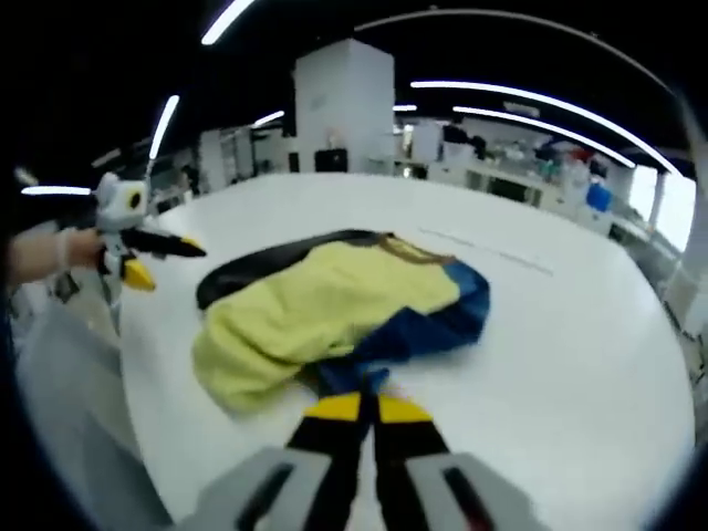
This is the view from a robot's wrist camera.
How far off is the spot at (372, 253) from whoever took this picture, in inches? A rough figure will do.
15
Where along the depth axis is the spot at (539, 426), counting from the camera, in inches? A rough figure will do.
5
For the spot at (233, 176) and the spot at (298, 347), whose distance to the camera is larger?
spot at (233, 176)
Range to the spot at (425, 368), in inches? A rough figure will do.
8
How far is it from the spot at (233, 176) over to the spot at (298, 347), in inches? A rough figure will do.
241
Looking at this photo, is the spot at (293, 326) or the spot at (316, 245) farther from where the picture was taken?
spot at (316, 245)
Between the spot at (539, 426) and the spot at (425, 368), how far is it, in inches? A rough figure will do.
5
